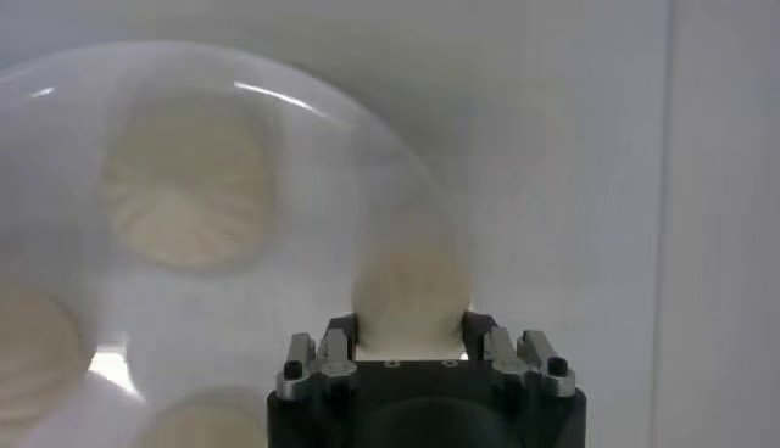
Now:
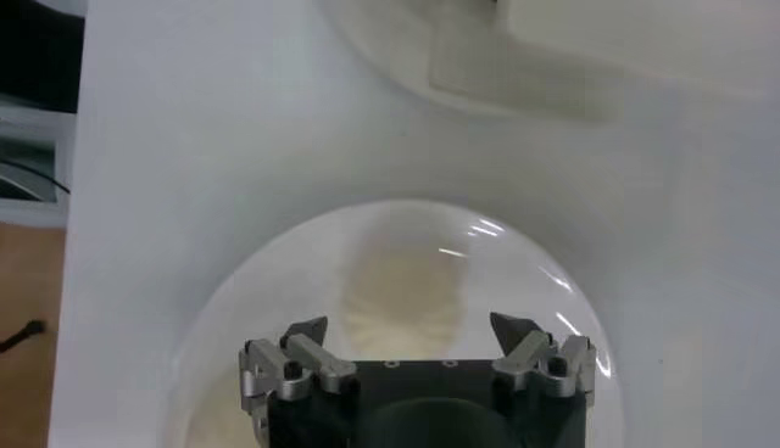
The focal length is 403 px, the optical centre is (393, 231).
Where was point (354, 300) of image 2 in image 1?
[128, 180]
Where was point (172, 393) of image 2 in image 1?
out of view
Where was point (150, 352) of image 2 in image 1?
out of view
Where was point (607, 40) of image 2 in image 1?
out of view
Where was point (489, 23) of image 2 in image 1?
out of view
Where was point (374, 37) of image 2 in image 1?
out of view
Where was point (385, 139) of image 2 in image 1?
out of view
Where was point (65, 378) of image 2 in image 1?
out of view
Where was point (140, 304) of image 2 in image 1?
out of view
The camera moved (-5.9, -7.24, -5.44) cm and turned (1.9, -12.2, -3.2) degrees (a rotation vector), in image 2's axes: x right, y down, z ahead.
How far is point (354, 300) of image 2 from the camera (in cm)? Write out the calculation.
Match in image 1: (128, 180)
Lens distortion: small
Without the rotation = (128, 180) rotated by (-1.9, 12.2, 3.2) degrees = (240, 187)
Shift in x = 240 - 354 = -114 px
Pixels from centre = 240 - 393 = -153 px
Depth = (focal length · move right - pixels from centre · move ahead) / shift = (403 · (-5.9) - (-153) · (-5.44)) / (-114) = (-2377.7 - 832.32) / (-114) = -3210.02 / (-114) = 28.2 cm
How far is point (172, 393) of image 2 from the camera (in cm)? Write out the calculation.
Match in image 1: out of view, so can't triangulate
Estimated depth ≈ 25.2 cm
